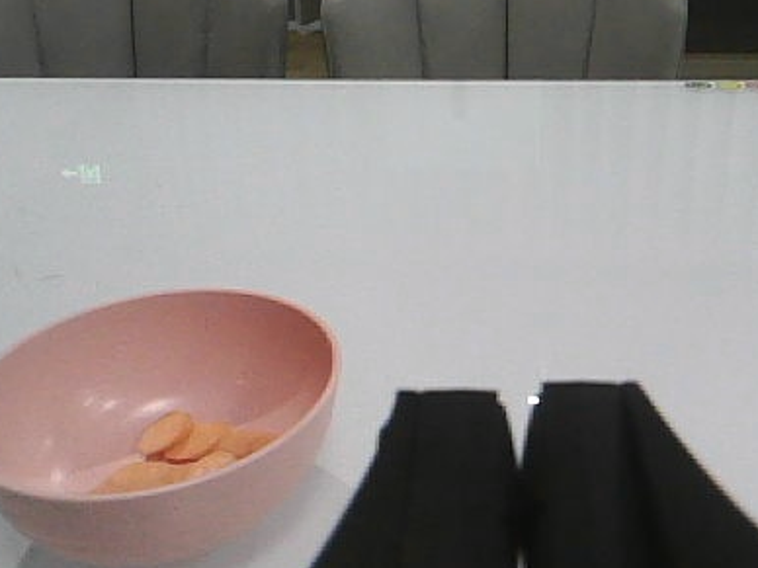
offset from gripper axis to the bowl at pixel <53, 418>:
0.180 metres left / 0.146 metres down
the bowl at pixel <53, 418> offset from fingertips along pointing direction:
0.229 metres
